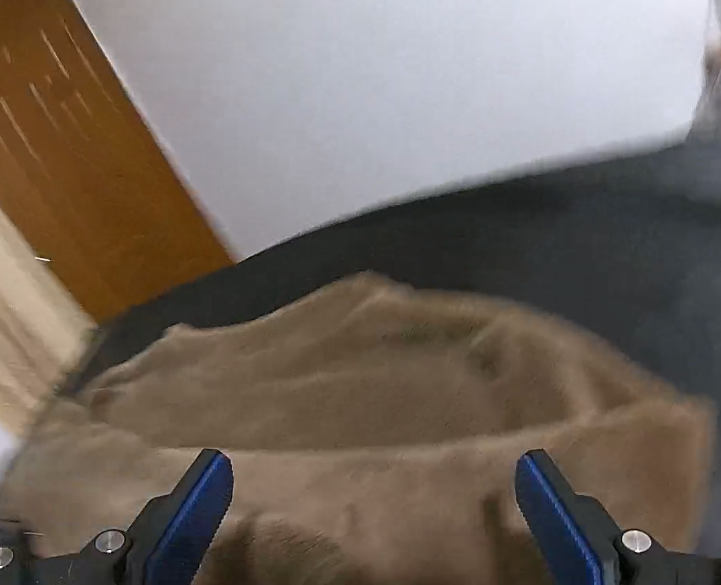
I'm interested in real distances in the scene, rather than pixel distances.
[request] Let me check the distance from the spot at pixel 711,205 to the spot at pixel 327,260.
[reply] 13.7 in
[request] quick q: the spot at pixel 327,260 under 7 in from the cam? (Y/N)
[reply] N
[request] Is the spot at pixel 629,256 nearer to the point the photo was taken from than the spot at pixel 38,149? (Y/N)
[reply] Y
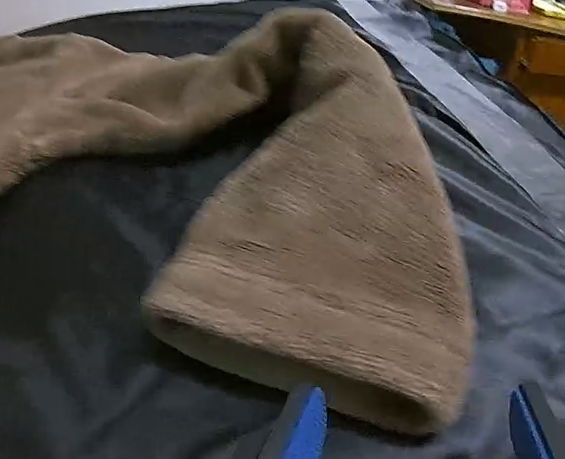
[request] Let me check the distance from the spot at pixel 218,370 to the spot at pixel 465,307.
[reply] 3.5 in
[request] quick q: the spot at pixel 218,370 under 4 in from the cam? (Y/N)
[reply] N
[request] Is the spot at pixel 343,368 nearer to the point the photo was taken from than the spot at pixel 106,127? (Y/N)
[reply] Y
